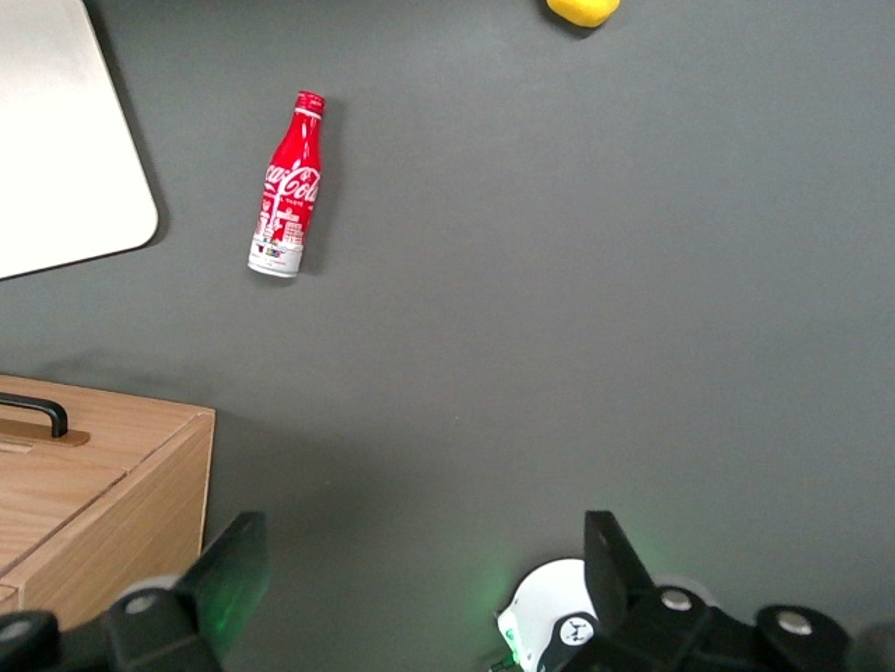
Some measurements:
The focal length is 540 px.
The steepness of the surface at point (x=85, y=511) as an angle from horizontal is 90 deg.
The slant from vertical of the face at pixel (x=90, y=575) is 1 deg.
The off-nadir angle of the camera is 12 deg.
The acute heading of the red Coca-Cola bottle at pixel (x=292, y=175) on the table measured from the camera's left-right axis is 73 deg.
